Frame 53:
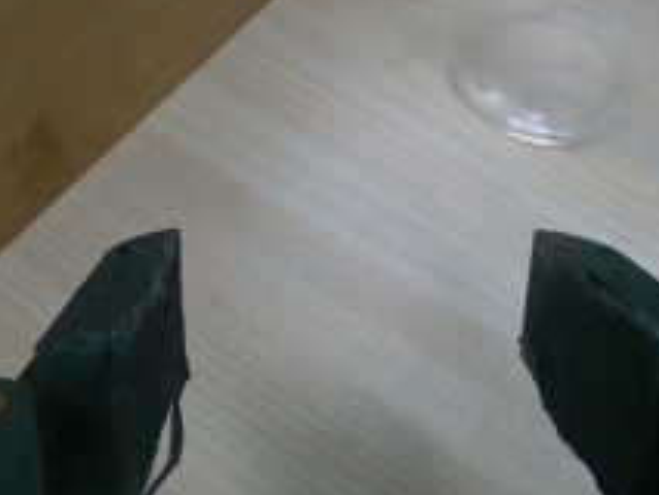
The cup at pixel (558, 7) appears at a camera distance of 0.129 m.
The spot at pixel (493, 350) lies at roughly 0.138 m from the camera.
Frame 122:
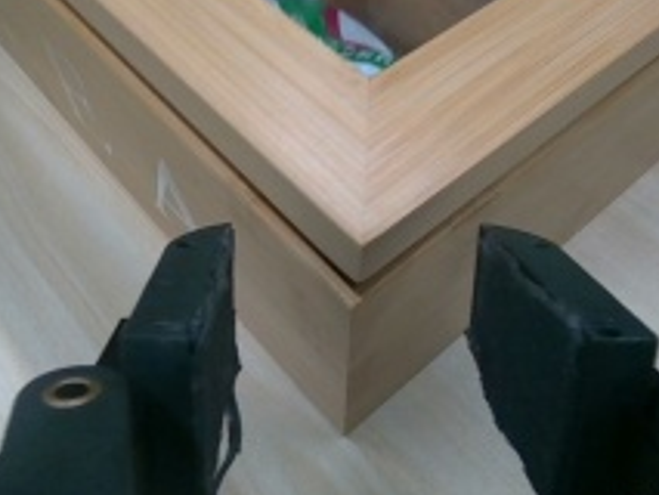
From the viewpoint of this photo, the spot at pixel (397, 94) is 0.111 m away.
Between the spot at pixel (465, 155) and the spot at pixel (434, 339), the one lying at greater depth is the spot at pixel (434, 339).
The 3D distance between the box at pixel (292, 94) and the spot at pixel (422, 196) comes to 0.028 m.
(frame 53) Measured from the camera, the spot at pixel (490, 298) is 0.145 m away.
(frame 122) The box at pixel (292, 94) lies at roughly 0.110 m from the camera.
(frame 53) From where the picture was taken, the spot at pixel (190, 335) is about 0.139 m away.
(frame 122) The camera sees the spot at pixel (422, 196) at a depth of 0.100 m.
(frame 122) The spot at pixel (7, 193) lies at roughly 0.214 m from the camera.
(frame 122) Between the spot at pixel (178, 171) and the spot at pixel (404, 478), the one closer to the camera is the spot at pixel (178, 171).
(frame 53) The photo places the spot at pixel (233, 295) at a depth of 0.144 m.
